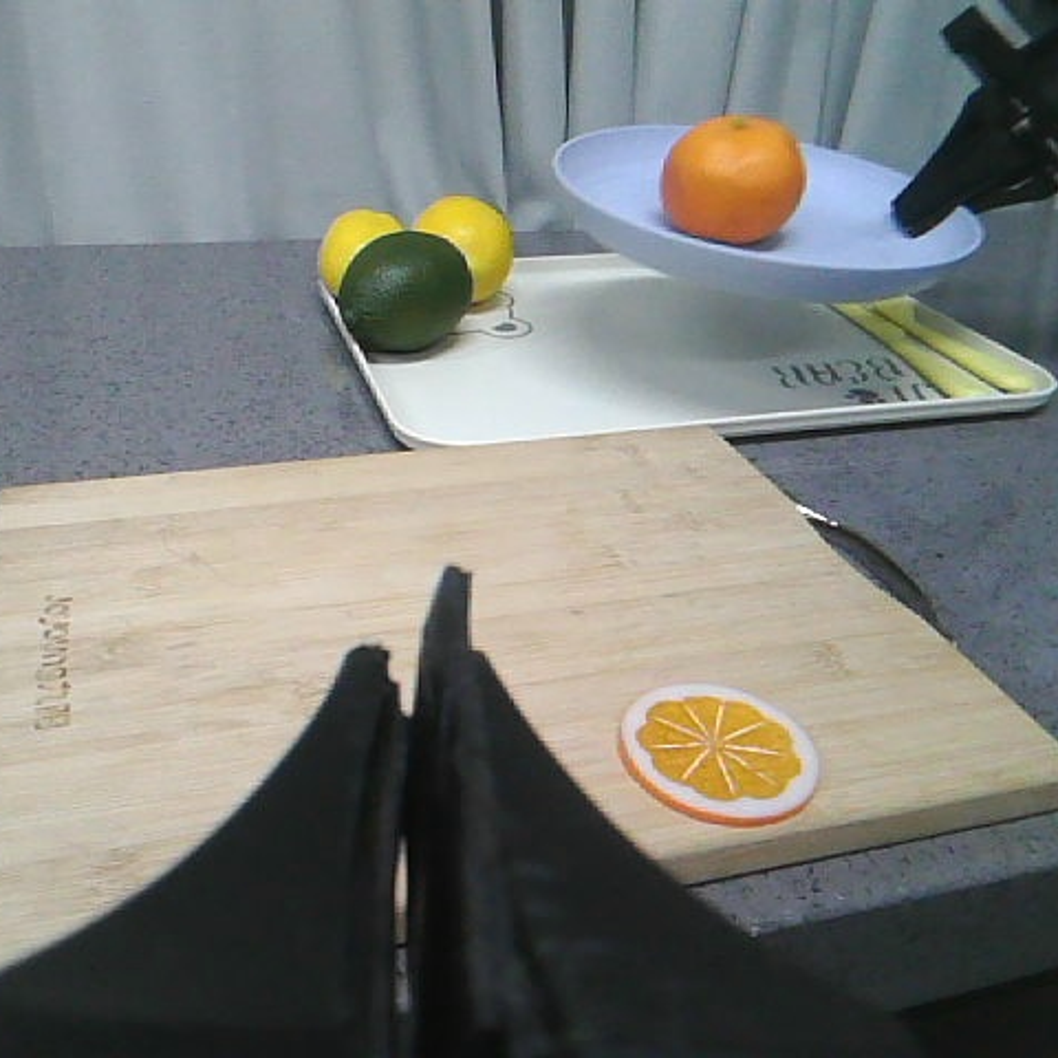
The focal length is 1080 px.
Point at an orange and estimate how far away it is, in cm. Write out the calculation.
Position in the image: (737, 170)
Edges: (662, 179), (805, 179)
Apparent size = 805 − 662 = 143 px
Actual size ≈ 7.2 cm
Depth = focal length × actual size ÷ apparent size = 1080 × 7.2 ÷ 143 = 54.4 cm
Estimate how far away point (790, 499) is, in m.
0.472
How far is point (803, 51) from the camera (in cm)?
86.7
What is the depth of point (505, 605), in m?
0.393
